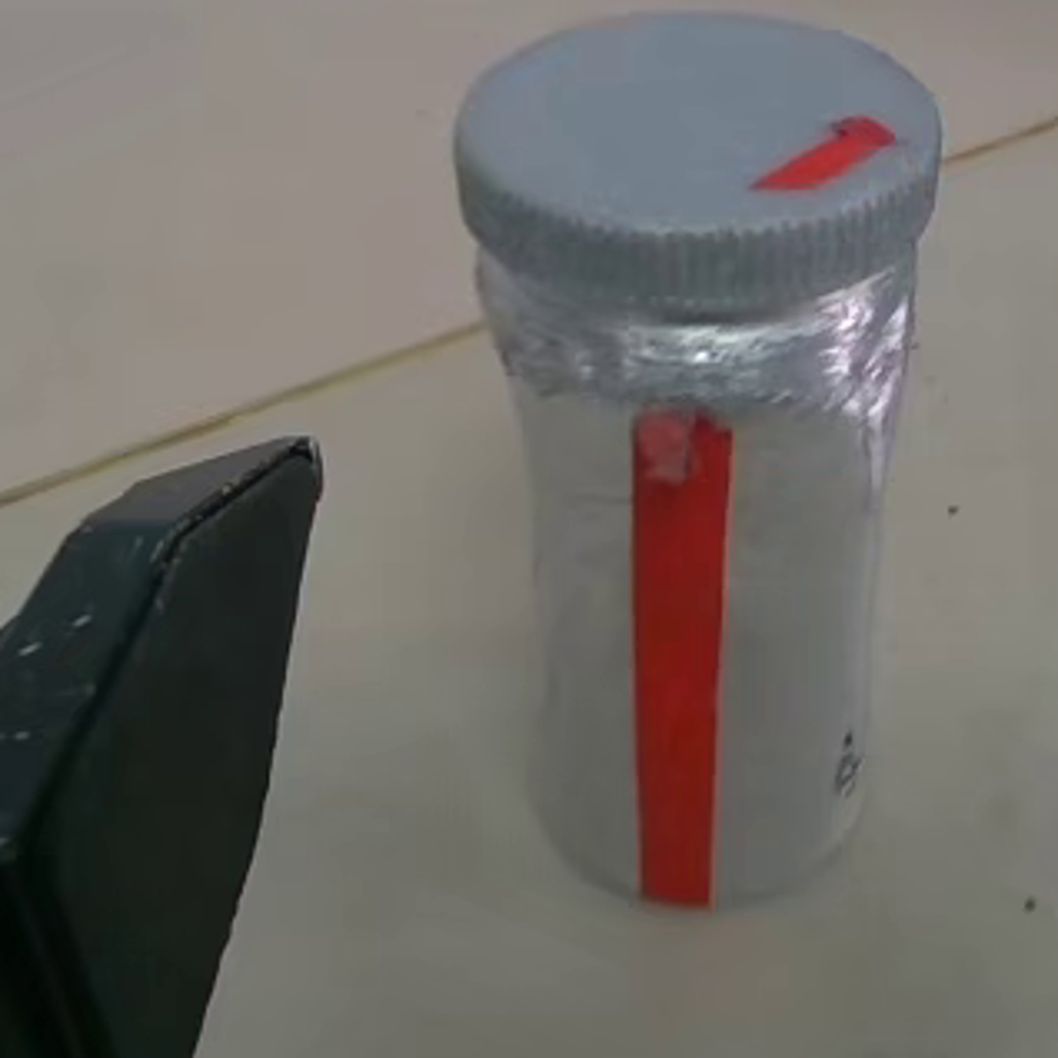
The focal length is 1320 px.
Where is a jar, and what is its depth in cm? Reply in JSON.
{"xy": [700, 194], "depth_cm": 12.6}
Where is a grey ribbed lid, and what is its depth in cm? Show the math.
Position in the image: (623, 151)
Endpoints: (457, 163), (936, 163)
Apparent size = 936 - 457 = 479 px
True size ~ 4.8 cm
Distance = focal length * true size / apparent size = 1320 * 4.8 / 479 = 13.2 cm
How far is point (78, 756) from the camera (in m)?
0.062
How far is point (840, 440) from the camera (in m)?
0.144
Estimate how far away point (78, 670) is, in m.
0.066
